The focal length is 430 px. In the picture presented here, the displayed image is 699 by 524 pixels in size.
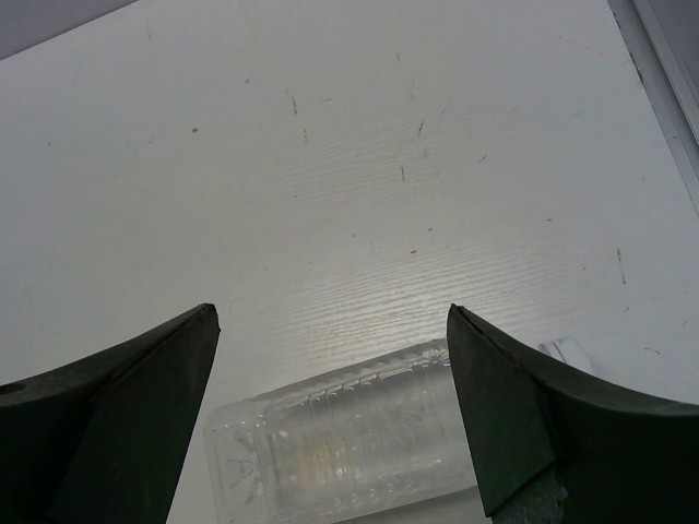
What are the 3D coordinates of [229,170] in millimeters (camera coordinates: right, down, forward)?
(-115, -94, 411)

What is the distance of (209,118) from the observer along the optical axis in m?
0.44

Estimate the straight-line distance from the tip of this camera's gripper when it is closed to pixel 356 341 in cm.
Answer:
18.5

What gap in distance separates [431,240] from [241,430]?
0.696 feet

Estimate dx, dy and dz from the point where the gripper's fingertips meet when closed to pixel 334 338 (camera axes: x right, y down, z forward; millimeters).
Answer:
(-6, 39, 186)

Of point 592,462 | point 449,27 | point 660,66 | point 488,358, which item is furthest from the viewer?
point 449,27

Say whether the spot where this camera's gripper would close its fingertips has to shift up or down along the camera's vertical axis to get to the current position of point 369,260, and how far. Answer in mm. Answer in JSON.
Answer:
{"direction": "up", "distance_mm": 23}

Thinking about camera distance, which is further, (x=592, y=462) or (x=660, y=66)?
(x=660, y=66)

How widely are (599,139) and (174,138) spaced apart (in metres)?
0.39

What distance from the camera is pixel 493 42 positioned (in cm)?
36.2

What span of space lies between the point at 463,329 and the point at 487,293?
193 mm

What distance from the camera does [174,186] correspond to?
42.7cm

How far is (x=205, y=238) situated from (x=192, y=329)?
291mm

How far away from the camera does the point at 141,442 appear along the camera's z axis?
0.10 m

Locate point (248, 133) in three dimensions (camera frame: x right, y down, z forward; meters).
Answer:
(-0.099, -0.131, 0.416)

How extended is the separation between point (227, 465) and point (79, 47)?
0.54 m

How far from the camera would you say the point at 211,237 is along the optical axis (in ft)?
1.30

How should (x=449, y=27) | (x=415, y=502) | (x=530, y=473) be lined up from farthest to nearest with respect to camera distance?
(x=449, y=27) > (x=415, y=502) > (x=530, y=473)

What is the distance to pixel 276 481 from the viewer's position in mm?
319

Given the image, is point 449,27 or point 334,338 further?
point 449,27

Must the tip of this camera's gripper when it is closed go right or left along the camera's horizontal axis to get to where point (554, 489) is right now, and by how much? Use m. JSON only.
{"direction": "right", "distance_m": 0.042}

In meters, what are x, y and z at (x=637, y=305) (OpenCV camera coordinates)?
(0.190, 0.024, 0.279)

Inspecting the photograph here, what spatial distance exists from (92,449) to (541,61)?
0.39 metres

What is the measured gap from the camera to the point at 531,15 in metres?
0.36

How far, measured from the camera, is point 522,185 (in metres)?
0.32

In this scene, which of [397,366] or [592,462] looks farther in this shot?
[397,366]

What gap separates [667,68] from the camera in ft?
1.05
